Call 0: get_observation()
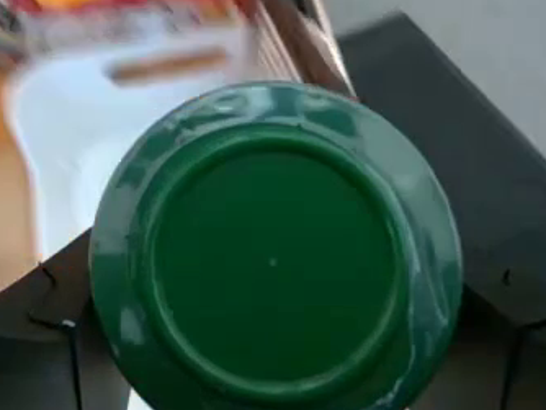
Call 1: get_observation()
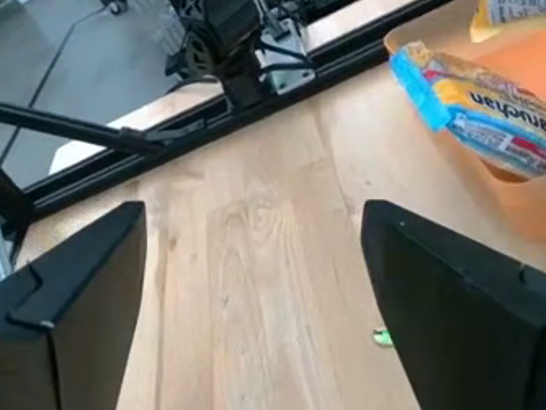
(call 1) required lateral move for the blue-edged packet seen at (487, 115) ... Right.
